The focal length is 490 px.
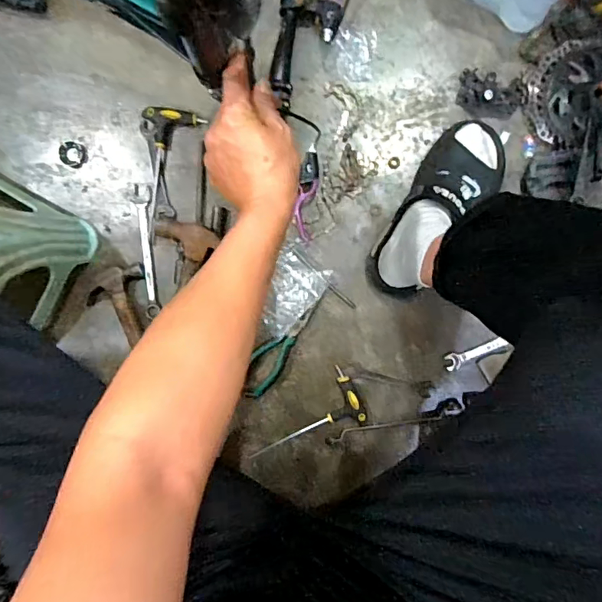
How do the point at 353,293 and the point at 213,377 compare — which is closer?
the point at 213,377

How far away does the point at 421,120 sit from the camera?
2.466 ft

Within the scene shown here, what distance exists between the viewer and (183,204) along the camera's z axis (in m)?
0.78

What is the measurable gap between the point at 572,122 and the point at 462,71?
0.578ft

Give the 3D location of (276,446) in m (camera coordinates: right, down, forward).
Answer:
(-0.040, 0.240, 0.806)

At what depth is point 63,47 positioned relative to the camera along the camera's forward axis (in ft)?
2.55

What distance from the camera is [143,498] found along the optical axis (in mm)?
268

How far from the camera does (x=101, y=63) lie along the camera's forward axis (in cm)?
77.1

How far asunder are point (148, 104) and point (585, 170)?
2.158 feet

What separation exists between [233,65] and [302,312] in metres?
0.41

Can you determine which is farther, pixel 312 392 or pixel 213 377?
pixel 312 392

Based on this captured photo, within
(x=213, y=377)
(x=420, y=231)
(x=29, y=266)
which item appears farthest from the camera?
(x=29, y=266)

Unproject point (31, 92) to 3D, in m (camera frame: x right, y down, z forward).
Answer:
(-0.439, -0.340, 0.796)

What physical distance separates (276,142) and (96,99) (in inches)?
19.79

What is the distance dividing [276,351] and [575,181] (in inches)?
19.98

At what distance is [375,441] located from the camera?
78.7 cm

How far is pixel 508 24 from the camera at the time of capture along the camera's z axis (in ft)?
2.35

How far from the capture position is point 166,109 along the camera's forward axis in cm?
76.1

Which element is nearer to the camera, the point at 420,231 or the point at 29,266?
the point at 420,231

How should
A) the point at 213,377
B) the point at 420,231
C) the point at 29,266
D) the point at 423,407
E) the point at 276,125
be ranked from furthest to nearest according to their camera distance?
the point at 423,407, the point at 29,266, the point at 420,231, the point at 276,125, the point at 213,377

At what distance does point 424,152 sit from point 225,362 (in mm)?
543

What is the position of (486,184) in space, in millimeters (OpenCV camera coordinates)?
(269, -169, 708)

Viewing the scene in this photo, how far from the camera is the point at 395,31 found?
2.416ft
